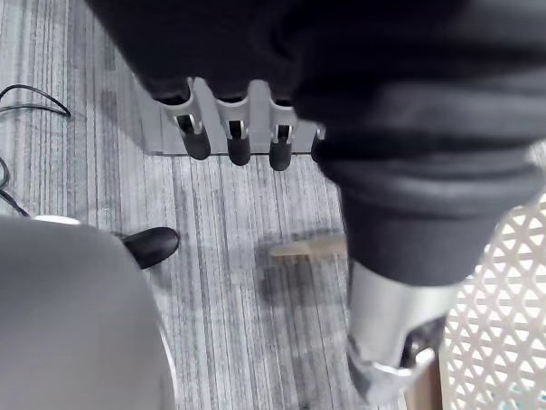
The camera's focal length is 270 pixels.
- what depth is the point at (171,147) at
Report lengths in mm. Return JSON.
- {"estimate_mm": 601}
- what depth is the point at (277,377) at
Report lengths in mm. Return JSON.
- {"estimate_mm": 557}
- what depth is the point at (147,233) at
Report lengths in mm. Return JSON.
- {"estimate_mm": 525}
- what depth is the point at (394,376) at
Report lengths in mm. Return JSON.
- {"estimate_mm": 70}
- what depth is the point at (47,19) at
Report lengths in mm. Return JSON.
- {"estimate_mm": 582}
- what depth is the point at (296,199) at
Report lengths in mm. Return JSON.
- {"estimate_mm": 654}
